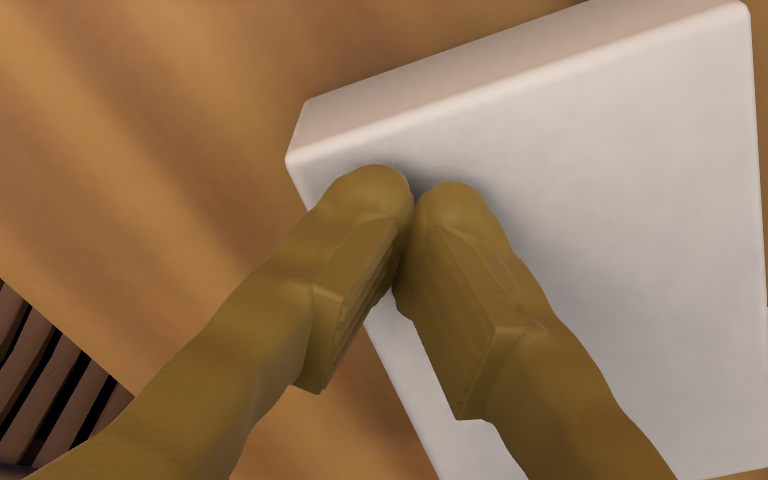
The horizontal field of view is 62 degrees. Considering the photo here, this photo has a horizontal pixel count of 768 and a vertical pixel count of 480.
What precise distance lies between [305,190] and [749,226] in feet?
0.303

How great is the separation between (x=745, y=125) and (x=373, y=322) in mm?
87

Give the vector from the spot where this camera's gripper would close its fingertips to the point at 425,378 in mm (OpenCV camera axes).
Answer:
(6, 37, 23)

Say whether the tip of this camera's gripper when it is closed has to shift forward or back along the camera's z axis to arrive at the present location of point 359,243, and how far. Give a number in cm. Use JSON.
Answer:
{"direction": "back", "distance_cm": 2.8}

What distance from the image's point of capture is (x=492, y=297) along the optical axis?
10.4 cm

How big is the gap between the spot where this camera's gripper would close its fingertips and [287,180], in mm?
46

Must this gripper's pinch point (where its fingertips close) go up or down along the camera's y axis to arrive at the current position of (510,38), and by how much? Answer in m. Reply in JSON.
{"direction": "up", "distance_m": 0.041}

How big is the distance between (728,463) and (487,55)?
128mm

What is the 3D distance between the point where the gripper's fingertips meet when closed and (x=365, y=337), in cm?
7.0

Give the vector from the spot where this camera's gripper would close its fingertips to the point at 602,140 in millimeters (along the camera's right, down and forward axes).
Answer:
(38, -17, -12)

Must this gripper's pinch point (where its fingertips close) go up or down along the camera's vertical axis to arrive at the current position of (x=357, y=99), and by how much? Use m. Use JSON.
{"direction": "up", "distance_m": 0.028}

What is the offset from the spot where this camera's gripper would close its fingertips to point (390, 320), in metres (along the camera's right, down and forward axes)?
(-0.002, 0.021, 0.013)

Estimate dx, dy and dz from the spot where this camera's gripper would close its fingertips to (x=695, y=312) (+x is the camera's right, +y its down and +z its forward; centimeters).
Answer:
(6.7, 1.9, 1.0)

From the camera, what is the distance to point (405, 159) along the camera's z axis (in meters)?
0.127

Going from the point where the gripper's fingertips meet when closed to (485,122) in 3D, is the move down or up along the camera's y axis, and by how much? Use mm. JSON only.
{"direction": "up", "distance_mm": 20}

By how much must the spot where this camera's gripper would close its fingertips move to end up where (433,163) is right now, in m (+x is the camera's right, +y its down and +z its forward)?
(0.006, -0.013, -0.009)

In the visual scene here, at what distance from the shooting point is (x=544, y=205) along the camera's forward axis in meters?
0.132

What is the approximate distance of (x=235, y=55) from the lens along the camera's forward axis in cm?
15.1

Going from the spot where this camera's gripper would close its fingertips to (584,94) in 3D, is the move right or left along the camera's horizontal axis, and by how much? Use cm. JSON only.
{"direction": "right", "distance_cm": 3.3}

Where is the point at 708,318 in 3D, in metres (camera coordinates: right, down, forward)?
(0.074, 0.018, 0.147)
